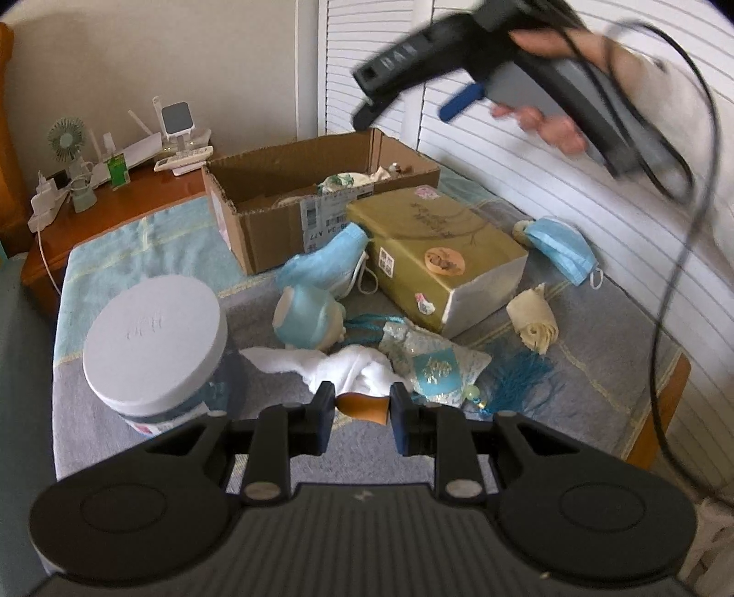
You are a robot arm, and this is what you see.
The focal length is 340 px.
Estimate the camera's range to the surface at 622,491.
4.8cm
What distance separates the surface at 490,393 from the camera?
22.4cm
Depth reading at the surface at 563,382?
23.5cm
